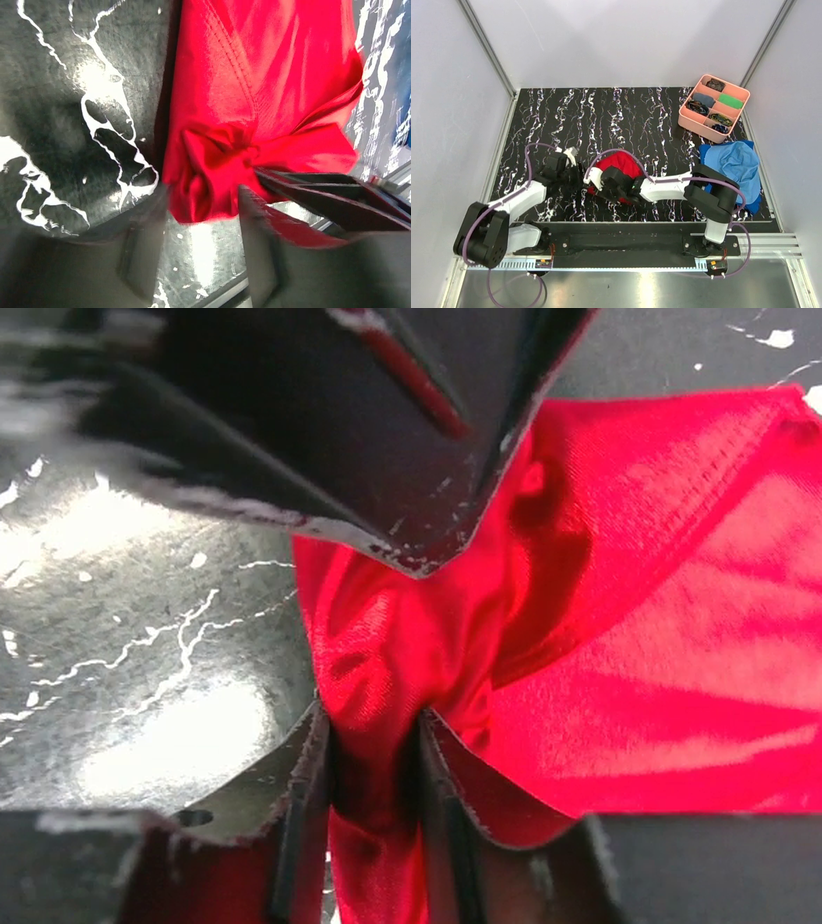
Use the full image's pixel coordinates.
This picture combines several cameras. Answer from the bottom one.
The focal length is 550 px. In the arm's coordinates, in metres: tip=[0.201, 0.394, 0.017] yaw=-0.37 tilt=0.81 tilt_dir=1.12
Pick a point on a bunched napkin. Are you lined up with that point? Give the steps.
Bunched napkin: at (683, 657)
Going straight down, the gripper lands at: (374, 719)
Gap right in the image ~ 0.092 m
Gap up in the image ~ 0.015 m
Image right, in the arm's axes = (cos(yaw), sin(yaw)) = (cos(-0.37), sin(-0.37)) = (0.932, -0.362)
Image up, in the arm's axes = (-sin(yaw), cos(yaw)) = (0.362, 0.932)
Move = gap right * image right + gap up * image up = 0.092 * (0.932, -0.362) + 0.015 * (0.362, 0.932) = (0.091, -0.019) m
New position = tip + move = (0.201, 0.394) + (0.091, -0.019) = (0.292, 0.375) m
Length of the move = sqrt(0.091**2 + (-0.019)**2) = 0.093 m
Lined up (within 0.02 m)? 0.093 >= 0.02, so no
